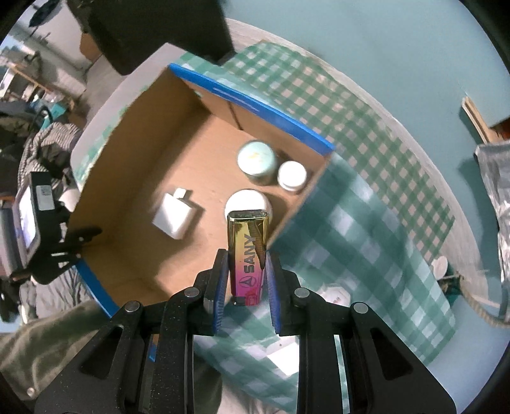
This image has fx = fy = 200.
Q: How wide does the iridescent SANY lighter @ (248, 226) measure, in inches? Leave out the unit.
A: 0.9
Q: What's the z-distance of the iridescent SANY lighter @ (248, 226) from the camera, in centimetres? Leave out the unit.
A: 11.0
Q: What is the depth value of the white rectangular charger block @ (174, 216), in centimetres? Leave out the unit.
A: 25.6
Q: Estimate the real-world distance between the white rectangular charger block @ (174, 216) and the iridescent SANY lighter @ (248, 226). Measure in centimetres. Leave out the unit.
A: 17.7
